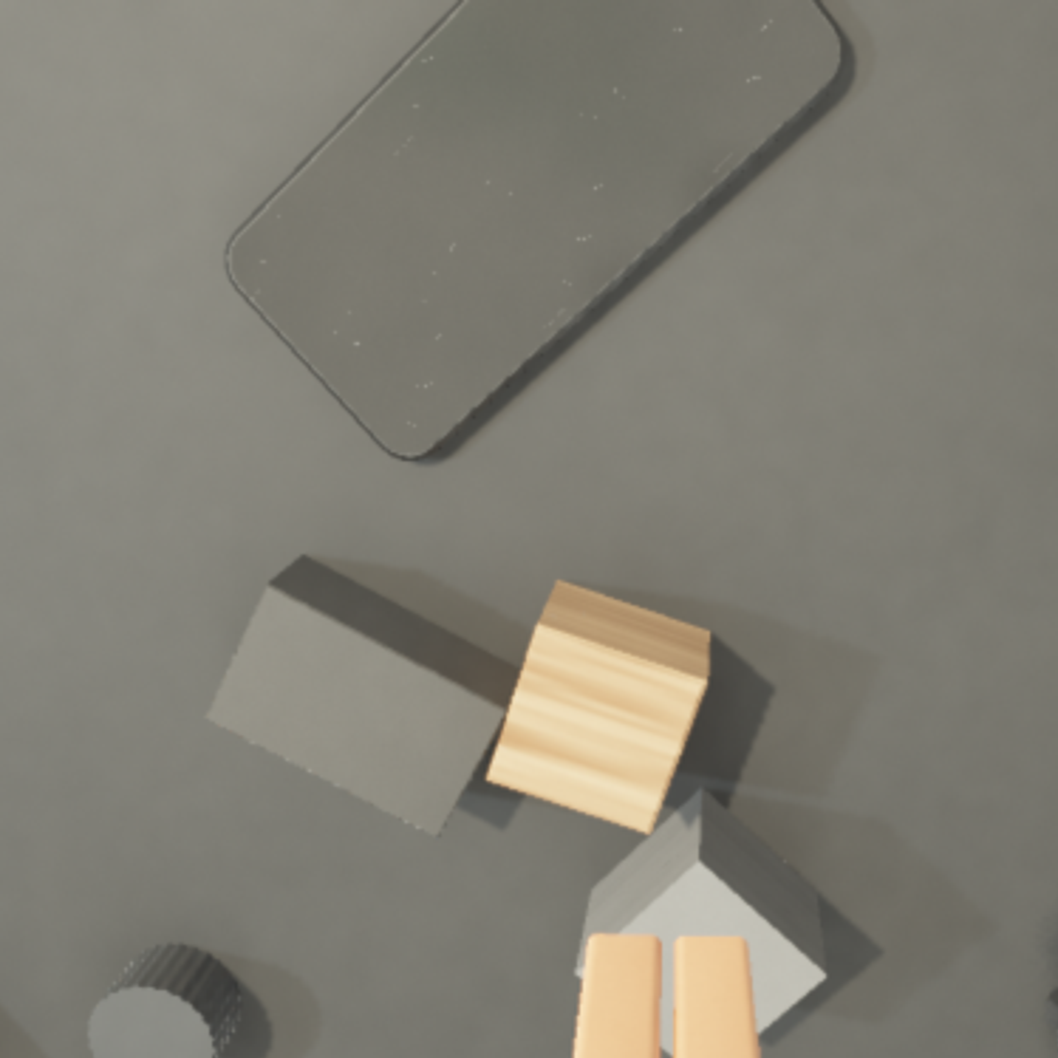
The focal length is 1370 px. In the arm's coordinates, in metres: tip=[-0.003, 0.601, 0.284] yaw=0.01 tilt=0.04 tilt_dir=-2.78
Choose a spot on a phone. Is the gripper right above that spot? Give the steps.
Phone: pixel (513, 190)
Where the gripper would land: (709, 446)
Gap right in the image ≈ -0.047 m
Gap up in the image ≈ 0.061 m
Image right, in the arm's axes = (cos(yaw), sin(yaw)) = (cos(0.01), sin(0.01)) = (1.000, 0.010)
Image up, in the arm's axes = (-sin(yaw), cos(yaw)) = (-0.010, 1.000)
Move = gap right × image right + gap up × image up = -0.047 × (1.000, 0.010) + 0.061 × (-0.010, 1.000) = (-0.048, 0.061) m
Goal = tip + move = (-0.003, 0.601) + (-0.048, 0.061) = (-0.051, 0.662) m
Distance to move = √((-0.048)² + 0.061²) = 0.078 m
Lined up (within 0.02 m)? 0.078 ≥ 0.02, so no
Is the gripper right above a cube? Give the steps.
Cube: pixel (714, 895)
Where the gripper would land: (709, 446)
Gap right in the image ≈ 0.003 m
Gap up in the image ≈ -0.103 m
Image right, in the arm's axes = (cos(yaw), sin(yaw)) = (cos(0.01), sin(0.01)) = (1.000, 0.010)
Image up, in the arm's axes = (-sin(yaw), cos(yaw)) = (-0.010, 1.000)
Move = gap right × image right + gap up × image up = 0.003 × (1.000, 0.010) + (-0.103) × (-0.010, 1.000) = (0.004, -0.103) m
Goal = tip + move = (-0.003, 0.601) + (0.004, -0.103) = (0.001, 0.498) m
Distance to move = √(0.004² + (-0.103)²) = 0.103 m
Lined up (within 0.02 m)? 0.103 ≥ 0.02, so no
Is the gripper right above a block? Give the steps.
Block: pixel (603, 705)
Where the gripper would land: (709, 446)
Gap right in the image ≈ -0.024 m
Gap up in the image ≈ -0.055 m
Image right, in the arm's axes = (cos(yaw), sin(yaw)) = (cos(0.01), sin(0.01)) = (1.000, 0.010)
Image up, in the arm's axes = (-sin(yaw), cos(yaw)) = (-0.010, 1.000)
Move = gap right × image right + gap up × image up = -0.024 × (1.000, 0.010) + (-0.055) × (-0.010, 1.000) = (-0.023, -0.055) m
Goal = tip + move = (-0.003, 0.601) + (-0.023, -0.055) = (-0.026, 0.546) m
Distance to move = √((-0.023)² + (-0.055)²) = 0.060 m
Lined up (within 0.02 m)? 0.060 ≥ 0.02, so no
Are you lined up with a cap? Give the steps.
Cap: pixel (165, 1019)
Where the gripper would land: (709, 446)
Gap right in the image ≈ -0.151 m
Gap up in the image ≈ -0.159 m
Image right, in the arm's axes = (cos(yaw), sin(yaw)) = (cos(0.01), sin(0.01)) = (1.000, 0.010)
Image up, in the arm's axes = (-sin(yaw), cos(yaw)) = (-0.010, 1.000)
Move = gap right × image right + gap up × image up = -0.151 × (1.000, 0.010) + (-0.159) × (-0.010, 1.000) = (-0.149, -0.161) m
Goal = tip + move = (-0.003, 0.601) + (-0.149, -0.161) = (-0.152, 0.440) m
Distance to move = √((-0.149)² + (-0.161)²) = 0.219 m
Lined up (within 0.02 m)? 0.219 ≥ 0.02, so no
